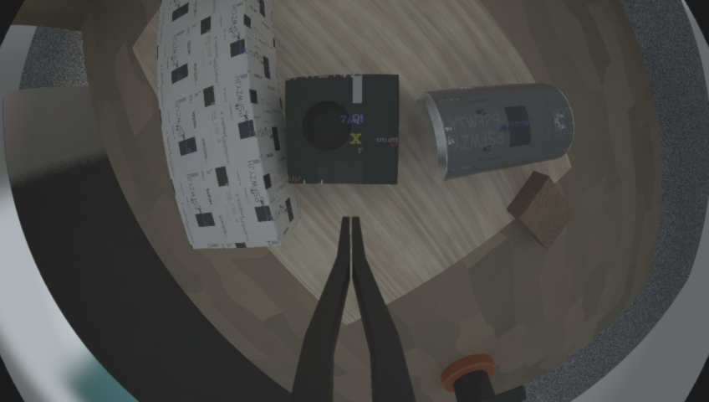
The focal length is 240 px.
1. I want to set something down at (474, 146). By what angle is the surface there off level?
14°.
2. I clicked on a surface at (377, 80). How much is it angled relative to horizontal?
0°.
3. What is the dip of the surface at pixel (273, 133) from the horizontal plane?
90°.
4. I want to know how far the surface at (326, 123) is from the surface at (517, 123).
138 millimeters.
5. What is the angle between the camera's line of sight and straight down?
17°.
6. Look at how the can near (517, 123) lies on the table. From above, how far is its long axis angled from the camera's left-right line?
13°.
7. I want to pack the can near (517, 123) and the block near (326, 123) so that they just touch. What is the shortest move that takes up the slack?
14 millimeters.
